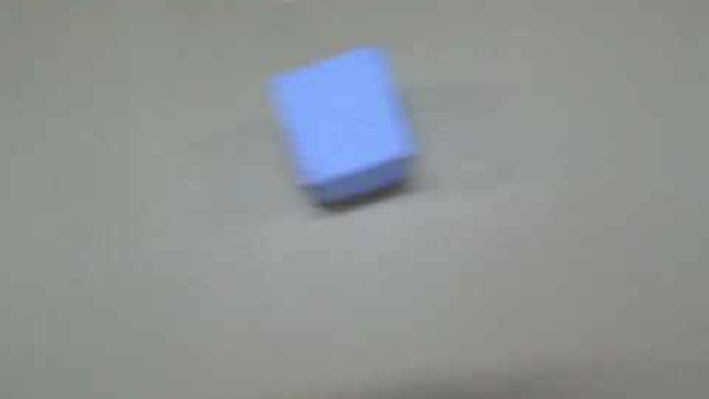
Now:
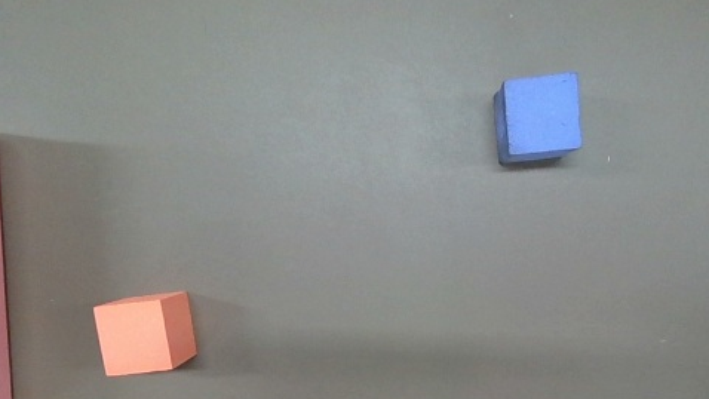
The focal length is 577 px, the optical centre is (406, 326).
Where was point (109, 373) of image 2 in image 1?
out of view
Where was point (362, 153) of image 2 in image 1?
[118, 234]
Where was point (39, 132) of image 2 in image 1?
out of view
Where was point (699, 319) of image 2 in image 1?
[662, 362]
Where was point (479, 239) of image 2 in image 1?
[317, 319]
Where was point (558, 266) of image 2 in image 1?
[440, 332]
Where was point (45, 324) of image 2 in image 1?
out of view
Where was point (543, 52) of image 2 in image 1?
[343, 41]
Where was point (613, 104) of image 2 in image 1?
[459, 90]
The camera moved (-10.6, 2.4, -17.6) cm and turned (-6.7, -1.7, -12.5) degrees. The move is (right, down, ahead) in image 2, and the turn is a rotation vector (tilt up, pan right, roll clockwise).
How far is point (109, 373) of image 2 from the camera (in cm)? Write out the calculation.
In image 1: out of view, so can't triangulate
Depth ≈ 49.8 cm
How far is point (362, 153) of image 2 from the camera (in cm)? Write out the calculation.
In image 1: (118, 234)
Lens distortion: small
Without the rotation = (118, 234) rotated by (6.7, 1.7, 12.5) degrees = (165, 105)
Shift in x = 165 − 362 = -197 px
Pixels from centre = 165 − 406 = -241 px
Depth = (focal length × move right − pixels from centre × move ahead) ÷ shift = (577 × (-10.6) − (-241) × (-17.6)) ÷ (-197) = (-6116.2 − 4241.6) ÷ (-197) = -10357.8 ÷ (-197) = 52.6 cm
